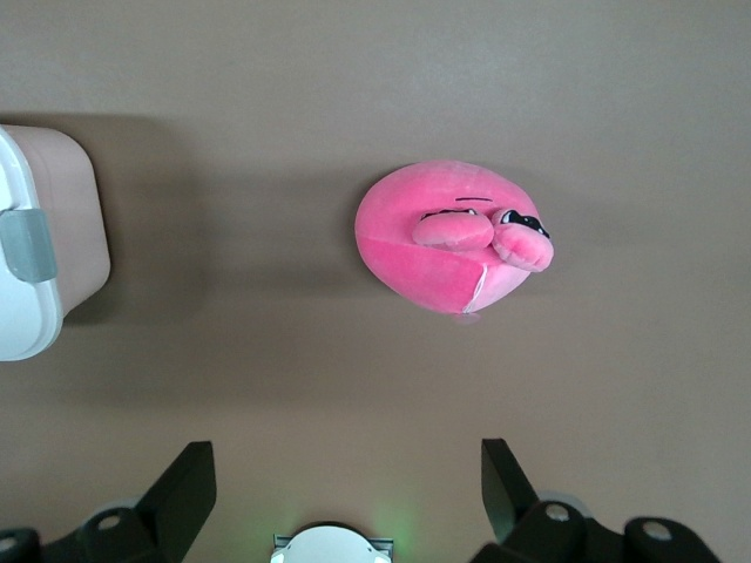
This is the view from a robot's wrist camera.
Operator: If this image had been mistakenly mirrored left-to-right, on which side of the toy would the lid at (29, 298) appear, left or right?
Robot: Right.
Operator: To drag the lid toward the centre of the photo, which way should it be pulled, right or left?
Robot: Right.
